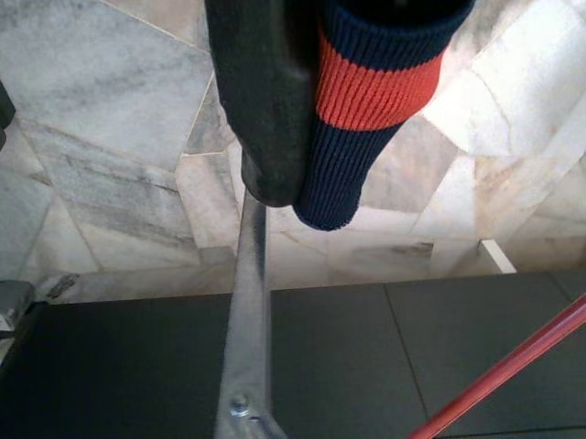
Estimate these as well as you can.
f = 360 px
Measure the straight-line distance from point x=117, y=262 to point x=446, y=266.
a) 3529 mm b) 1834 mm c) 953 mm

c

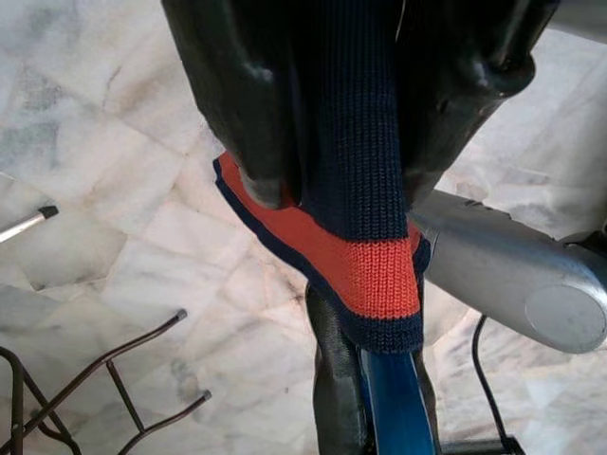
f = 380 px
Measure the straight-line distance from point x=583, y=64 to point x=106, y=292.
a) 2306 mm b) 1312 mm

b

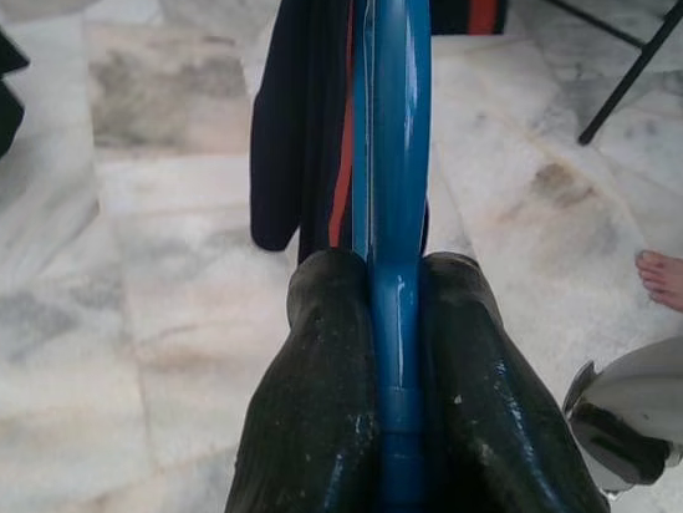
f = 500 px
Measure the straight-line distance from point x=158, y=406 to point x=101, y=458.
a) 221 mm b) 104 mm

b

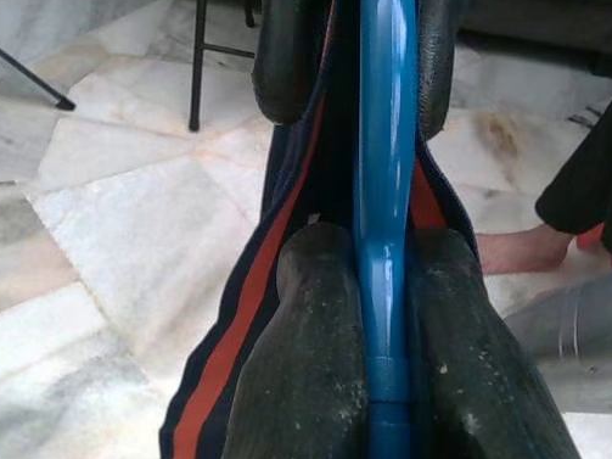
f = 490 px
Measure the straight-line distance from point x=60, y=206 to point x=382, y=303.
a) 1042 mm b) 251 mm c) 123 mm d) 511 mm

a

